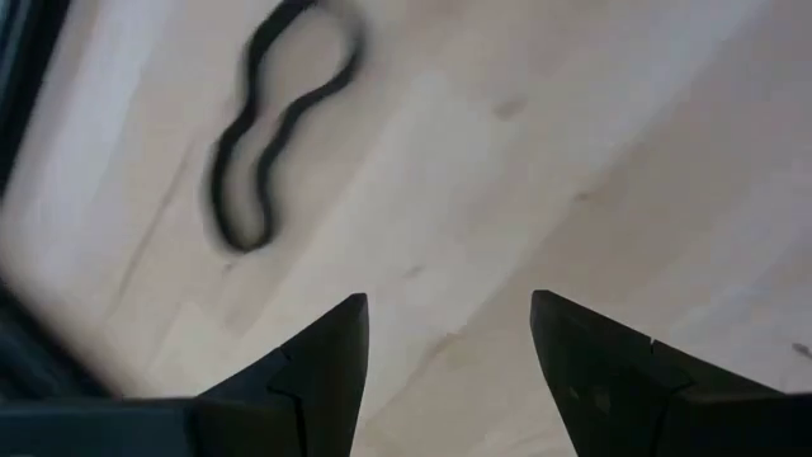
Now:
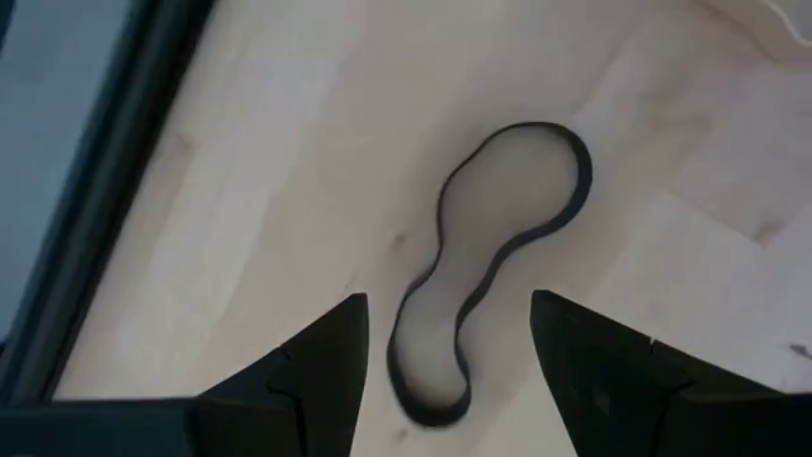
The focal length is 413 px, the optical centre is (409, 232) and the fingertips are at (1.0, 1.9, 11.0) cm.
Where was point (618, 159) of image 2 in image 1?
[399, 36]
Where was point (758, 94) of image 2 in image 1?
out of view
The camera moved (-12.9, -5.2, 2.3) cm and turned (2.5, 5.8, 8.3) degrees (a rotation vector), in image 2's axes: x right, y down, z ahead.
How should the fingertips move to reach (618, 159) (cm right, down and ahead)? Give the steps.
Match in image 1: (399, 36)
Lens distortion: small
Without the rotation = (399, 36) rotated by (-2.5, -5.8, -8.3) degrees = (331, 62)
Disparity in x = 331 - 618 = -287 px
Pixels from centre = 331 - 409 = -78 px
Depth = (focal length * move right - pixels from centre * move ahead) / disparity = (413 * (-12.9) - (-78) * 2.3) / (-287) = (-5327.7 - (-179.4)) / (-287) = -5148.3 / (-287) = 17.9 cm
Right of the camera = (x - centre x) * depth / focal length = (618 - 409) * 17.9 / 413 = 9.1 cm
Down from the camera = (y - centre y) * depth / focal length = (159 - 232) * 17.9 / 413 = -3.2 cm
Offset = (right, down, depth) - fingertips = (9.1, -3.2, 17.9) - (1.0, 1.9, 11.0) = (8.1, -5.1, 6.9) cm
Between the fingers? no
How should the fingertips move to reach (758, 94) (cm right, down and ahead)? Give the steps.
Match in image 1: out of view, so can't triangulate
Depth ≈ 15.9 cm
Right of the camera ≈ 13.6 cm
Down from the camera ≈ -5.4 cm
Offset = (right, down, depth) - fingertips = (13.6, -5.4, 15.9) - (1.0, 1.9, 11.0) = (12.6, -7.3, 4.9) cm
Between the fingers? no
